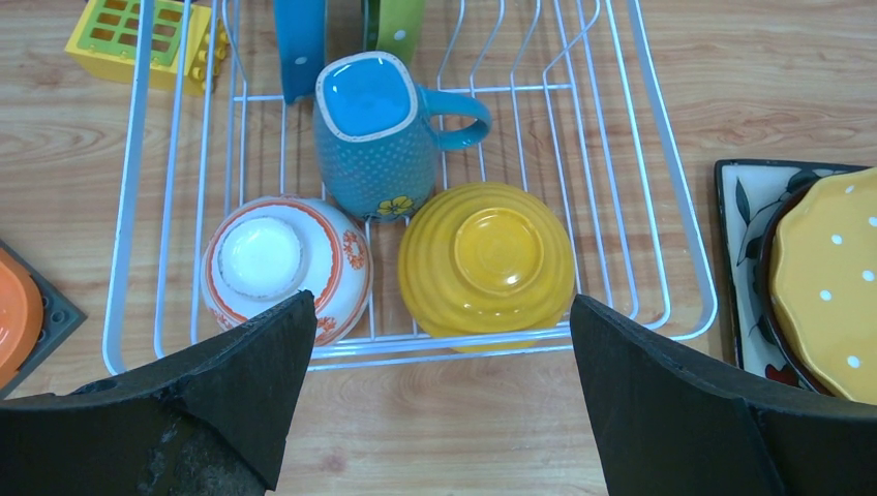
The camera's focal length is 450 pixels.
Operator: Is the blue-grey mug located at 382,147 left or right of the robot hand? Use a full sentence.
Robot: Relative to my fingers, the blue-grey mug located at 382,147 is on my left.
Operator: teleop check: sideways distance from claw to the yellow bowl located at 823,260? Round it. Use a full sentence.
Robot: Seen from the wrist camera, the yellow bowl located at 823,260 is offset from the fingertips by 28 cm right.
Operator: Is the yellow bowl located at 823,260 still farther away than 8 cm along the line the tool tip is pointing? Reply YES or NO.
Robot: YES
